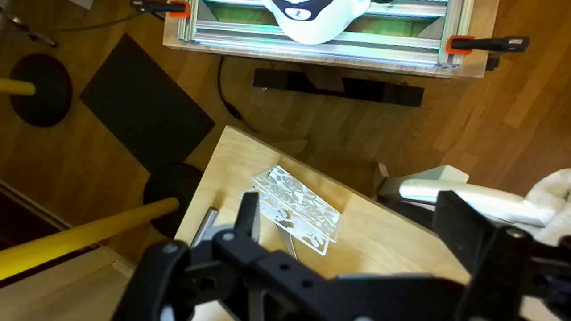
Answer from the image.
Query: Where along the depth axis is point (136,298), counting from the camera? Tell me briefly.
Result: 0.09 m or so.
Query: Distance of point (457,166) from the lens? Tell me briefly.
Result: 1.28 m from the camera.
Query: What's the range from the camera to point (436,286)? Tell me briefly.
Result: About 0.09 m from the camera.
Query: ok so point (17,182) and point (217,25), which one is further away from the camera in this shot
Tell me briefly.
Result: Point (17,182) lies farther out.
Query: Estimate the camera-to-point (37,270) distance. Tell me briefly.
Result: It's 1.42 m away.
